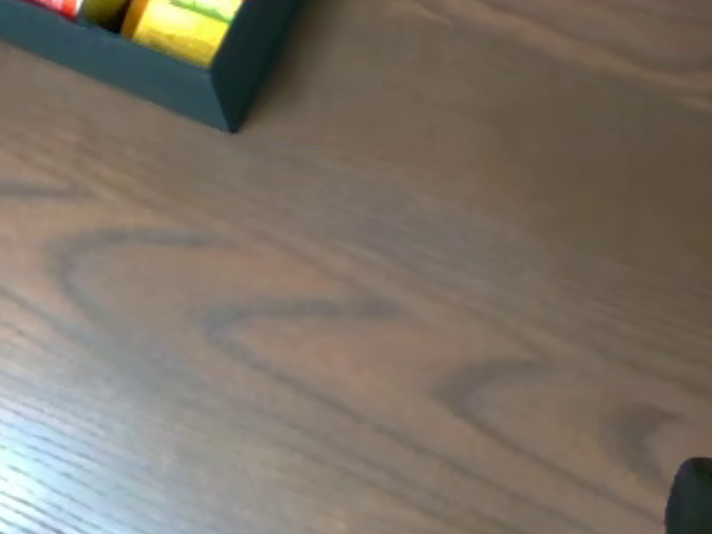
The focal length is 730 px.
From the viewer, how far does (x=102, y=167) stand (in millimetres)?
425

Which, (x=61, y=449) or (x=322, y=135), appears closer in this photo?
(x=61, y=449)

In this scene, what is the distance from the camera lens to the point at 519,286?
1.377 ft

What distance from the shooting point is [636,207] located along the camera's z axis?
0.43 m

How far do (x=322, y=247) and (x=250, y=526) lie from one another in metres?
0.16

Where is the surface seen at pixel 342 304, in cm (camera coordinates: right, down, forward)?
(-0.8, 2.1, 41.4)

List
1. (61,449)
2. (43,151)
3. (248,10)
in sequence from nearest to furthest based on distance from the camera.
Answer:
(248,10), (61,449), (43,151)

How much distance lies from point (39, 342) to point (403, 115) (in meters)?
0.25

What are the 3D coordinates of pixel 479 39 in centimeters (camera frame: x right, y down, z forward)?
(7.5, -14.1, 45.2)

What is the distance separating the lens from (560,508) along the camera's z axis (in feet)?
1.30

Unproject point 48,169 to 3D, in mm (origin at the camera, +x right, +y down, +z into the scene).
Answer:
(-185, -59, 424)

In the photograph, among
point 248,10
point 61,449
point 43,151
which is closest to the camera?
point 248,10

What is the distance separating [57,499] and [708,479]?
0.37 metres

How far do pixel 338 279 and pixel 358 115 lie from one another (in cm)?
10.1

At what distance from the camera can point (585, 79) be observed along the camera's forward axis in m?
0.45

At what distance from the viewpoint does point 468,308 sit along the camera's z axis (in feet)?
1.36

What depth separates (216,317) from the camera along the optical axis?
0.41 m

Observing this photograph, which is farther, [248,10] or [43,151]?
[43,151]

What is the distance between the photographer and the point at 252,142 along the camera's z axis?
0.43 metres

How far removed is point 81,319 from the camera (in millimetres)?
407

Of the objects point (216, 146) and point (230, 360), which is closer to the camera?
point (230, 360)

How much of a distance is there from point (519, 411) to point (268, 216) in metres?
0.18

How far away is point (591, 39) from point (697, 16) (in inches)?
2.67
